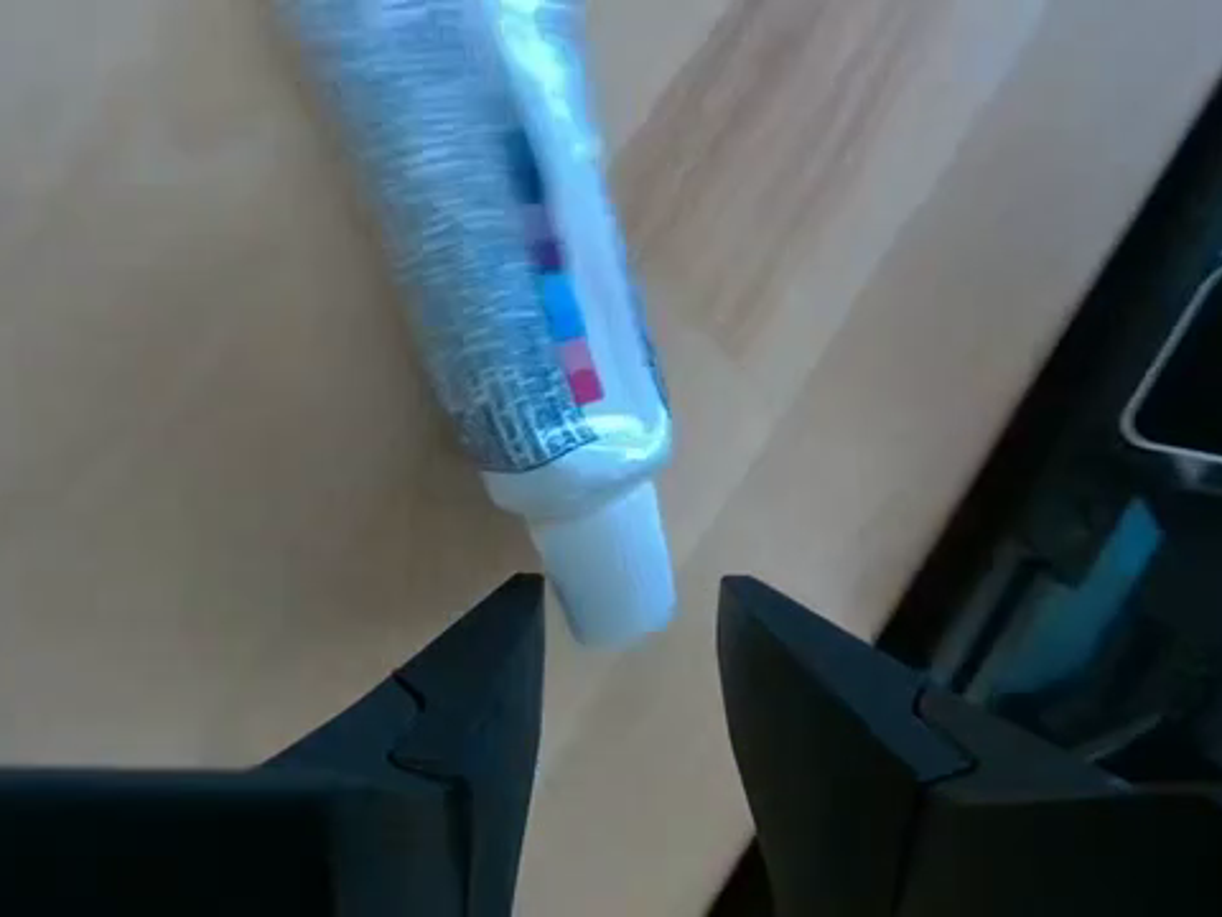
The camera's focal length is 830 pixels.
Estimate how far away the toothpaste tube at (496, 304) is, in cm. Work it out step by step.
True size ≈ 2.8 cm
Edge pixels: (414, 338), (624, 252)
Size in the image = √((624 - 414)² + (338 - 252)²) = 227 px
Depth = focal length · true size / size in the image = 830 · 2.8 / 227 = 10.2 cm
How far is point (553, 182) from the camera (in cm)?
9.8
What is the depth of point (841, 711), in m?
0.070
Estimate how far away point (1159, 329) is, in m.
0.158
